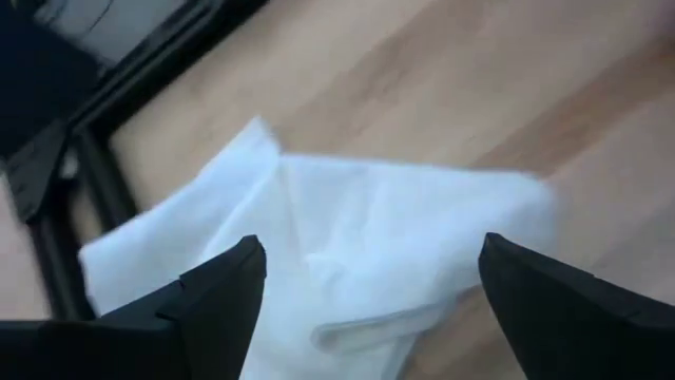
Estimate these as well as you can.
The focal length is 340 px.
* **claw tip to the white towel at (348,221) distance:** 10.6 cm.
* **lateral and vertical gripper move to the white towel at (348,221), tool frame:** 0.5 cm to the left, 3.5 cm down.
